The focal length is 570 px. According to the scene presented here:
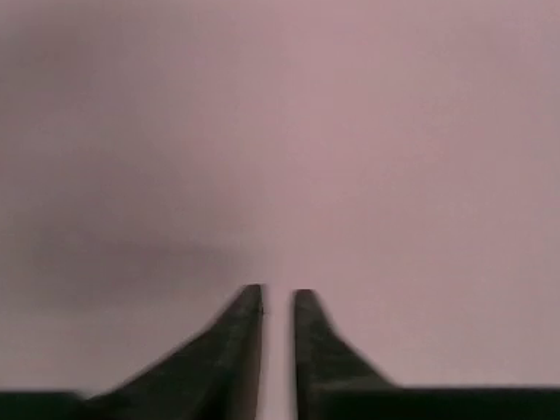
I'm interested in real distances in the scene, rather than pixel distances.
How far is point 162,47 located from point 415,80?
7.8cm

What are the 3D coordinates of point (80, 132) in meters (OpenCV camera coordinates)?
(-0.058, -0.022, 0.170)

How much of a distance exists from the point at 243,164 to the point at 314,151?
0.02 metres

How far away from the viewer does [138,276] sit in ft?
0.60

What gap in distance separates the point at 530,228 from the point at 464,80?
0.06 metres

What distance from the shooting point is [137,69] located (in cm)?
16.8

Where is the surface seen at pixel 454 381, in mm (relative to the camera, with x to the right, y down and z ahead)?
(66, 65, 212)

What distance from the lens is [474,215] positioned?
19.6cm

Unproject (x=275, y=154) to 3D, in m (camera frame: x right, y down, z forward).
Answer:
(-0.001, -0.017, 0.180)

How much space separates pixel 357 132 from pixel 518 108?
0.185 ft

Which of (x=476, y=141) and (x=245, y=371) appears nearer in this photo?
(x=245, y=371)

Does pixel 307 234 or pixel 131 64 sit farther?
pixel 307 234

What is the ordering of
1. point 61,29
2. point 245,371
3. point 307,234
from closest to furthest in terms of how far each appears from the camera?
point 245,371 < point 61,29 < point 307,234

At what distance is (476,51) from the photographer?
183 millimetres

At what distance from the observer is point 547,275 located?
0.678 feet

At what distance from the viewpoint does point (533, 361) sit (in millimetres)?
215

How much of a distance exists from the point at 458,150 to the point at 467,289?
0.05 metres

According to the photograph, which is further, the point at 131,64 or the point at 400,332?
the point at 400,332

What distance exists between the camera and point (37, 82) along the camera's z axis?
16.5 cm

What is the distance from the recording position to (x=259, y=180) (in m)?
0.18

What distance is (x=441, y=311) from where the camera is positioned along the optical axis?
20.3cm

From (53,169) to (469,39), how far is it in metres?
0.13

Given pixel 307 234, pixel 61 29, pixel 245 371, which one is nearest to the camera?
pixel 245 371
